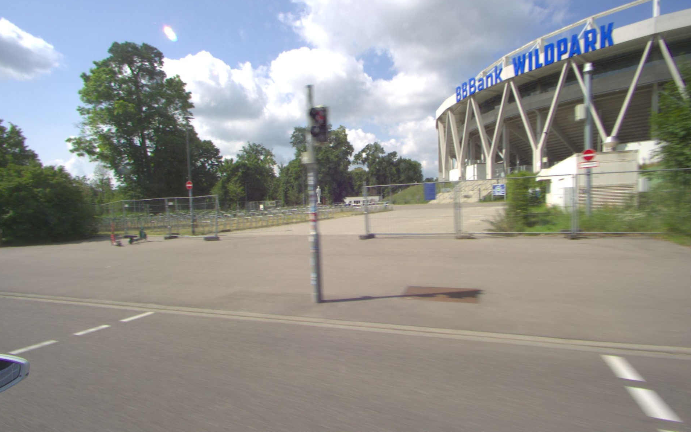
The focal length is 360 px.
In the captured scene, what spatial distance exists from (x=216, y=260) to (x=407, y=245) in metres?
6.19

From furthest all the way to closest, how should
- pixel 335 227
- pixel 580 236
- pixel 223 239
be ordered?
pixel 335 227
pixel 223 239
pixel 580 236

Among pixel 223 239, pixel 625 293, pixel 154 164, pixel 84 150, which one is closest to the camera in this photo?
pixel 625 293

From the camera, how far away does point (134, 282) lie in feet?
27.0

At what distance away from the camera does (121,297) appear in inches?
274

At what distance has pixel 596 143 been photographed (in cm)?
6906

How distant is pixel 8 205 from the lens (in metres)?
17.8

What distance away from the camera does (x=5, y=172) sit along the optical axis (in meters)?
18.0

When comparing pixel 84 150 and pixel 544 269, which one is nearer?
pixel 544 269

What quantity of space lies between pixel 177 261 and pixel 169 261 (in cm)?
27

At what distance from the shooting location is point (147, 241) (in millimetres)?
17117

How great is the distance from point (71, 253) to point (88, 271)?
544cm

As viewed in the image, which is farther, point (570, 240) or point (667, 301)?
point (570, 240)

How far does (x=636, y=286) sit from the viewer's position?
6070mm

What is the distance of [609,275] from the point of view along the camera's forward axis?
690 cm

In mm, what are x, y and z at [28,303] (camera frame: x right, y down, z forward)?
(-6107, 1625, 6820)

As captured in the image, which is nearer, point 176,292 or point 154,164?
point 176,292

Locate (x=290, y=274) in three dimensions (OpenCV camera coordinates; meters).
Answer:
(-1.29, 1.33, 8.36)

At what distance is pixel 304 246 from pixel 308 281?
5590mm

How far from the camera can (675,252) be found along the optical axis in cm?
876

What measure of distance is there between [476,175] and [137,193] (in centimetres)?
6113

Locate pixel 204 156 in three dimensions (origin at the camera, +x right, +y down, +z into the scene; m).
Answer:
(-29.76, -12.14, 75.61)

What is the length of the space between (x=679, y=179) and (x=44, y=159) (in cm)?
3078
